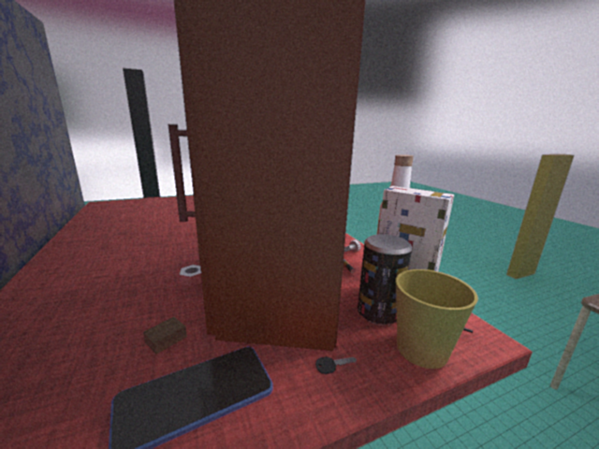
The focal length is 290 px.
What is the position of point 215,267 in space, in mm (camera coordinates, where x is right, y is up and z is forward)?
(-102, -52, 348)

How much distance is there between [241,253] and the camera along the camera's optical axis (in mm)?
338

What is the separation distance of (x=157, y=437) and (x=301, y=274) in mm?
203

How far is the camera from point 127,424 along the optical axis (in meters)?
0.268

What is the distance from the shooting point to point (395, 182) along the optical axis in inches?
19.76

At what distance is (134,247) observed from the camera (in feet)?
2.166

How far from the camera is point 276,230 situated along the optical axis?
324 millimetres

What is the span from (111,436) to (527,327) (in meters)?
2.143

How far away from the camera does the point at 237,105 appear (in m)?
0.285

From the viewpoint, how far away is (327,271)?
1.100 ft

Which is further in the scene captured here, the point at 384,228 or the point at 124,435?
the point at 384,228

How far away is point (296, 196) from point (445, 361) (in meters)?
0.272

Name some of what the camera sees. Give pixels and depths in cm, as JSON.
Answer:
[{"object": "key", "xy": [331, 364], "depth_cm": 34.8}, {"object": "nut", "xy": [190, 278], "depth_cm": 50.4}, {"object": "can", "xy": [382, 277], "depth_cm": 39.4}, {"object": "phone", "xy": [186, 399], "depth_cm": 29.3}]

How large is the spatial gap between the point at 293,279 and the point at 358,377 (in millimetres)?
137

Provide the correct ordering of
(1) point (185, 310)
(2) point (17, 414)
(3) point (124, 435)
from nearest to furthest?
(3) point (124, 435) < (2) point (17, 414) < (1) point (185, 310)

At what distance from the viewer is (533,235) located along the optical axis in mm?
2140

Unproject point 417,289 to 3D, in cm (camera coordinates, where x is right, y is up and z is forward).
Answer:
(16.2, -8.9, 39.2)

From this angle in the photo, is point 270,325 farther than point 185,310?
No
